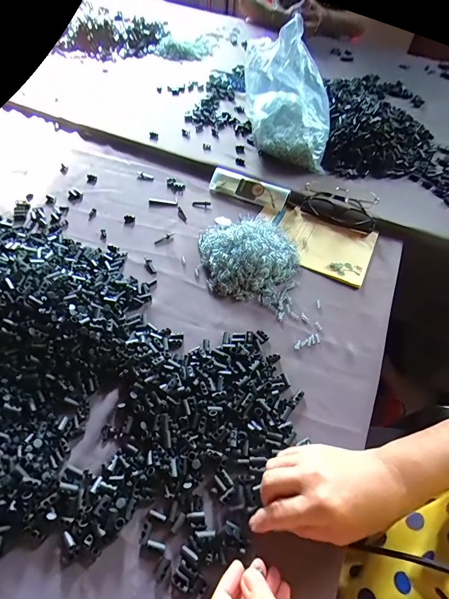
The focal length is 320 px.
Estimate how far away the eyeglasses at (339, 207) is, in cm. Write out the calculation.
Edges: (301, 202), (375, 221)
True span ≈ 13.7 cm
Span in the image = √((375 - 301)² + (221 - 202)²) = 76 px
Depth = focal length × true span / span in the image = 320 × 13.7 / 76 = 57.7 cm
